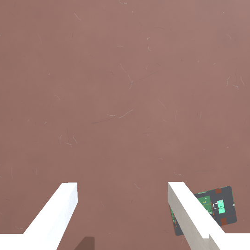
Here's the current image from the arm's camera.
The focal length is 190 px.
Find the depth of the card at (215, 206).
262 millimeters.
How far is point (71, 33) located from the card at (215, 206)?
292 millimeters.
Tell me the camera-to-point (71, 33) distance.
225 millimeters.
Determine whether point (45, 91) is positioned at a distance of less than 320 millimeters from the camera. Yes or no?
Yes.
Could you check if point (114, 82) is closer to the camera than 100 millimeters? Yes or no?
No.
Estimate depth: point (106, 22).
226 millimeters.
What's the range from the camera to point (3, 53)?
222 millimeters.
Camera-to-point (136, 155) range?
247 millimeters.
